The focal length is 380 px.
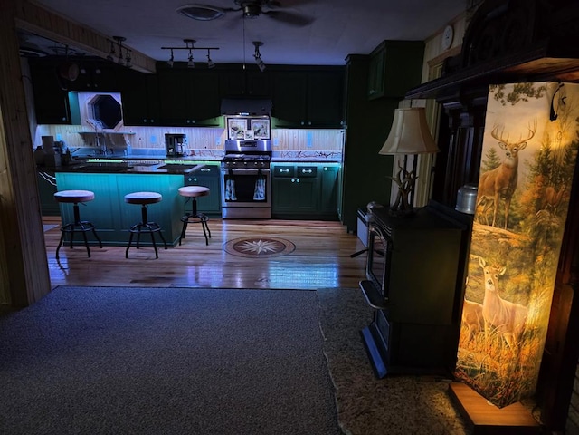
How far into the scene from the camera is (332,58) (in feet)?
17.3

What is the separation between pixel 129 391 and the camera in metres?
2.07

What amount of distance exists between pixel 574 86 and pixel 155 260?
3.84 m

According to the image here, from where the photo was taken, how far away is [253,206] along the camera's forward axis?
6.04 m

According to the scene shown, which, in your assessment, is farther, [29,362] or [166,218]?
[166,218]

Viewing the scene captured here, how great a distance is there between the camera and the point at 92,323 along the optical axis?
280 centimetres

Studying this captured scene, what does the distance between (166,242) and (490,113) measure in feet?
12.5

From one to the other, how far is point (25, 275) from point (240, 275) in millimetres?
1777

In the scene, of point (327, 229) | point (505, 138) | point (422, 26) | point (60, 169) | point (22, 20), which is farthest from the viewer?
point (327, 229)

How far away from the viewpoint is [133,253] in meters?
4.36

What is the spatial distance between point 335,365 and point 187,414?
2.93 ft

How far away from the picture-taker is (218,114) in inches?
242

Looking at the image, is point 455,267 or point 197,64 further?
point 197,64

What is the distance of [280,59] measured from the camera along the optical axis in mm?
5504

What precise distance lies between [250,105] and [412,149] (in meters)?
4.21

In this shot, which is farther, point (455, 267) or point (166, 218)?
point (166, 218)

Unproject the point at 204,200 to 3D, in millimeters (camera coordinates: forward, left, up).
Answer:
(6070, 1374, 269)

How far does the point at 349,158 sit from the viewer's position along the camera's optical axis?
525 centimetres

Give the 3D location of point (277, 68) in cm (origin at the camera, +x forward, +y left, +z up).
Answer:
(593, 19, 234)

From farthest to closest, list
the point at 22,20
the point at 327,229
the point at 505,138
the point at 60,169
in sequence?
the point at 327,229
the point at 60,169
the point at 22,20
the point at 505,138

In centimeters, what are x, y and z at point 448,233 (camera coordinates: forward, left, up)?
(200, -84, -8)

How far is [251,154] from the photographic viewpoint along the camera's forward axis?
6328 millimetres

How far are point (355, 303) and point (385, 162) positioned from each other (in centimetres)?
268
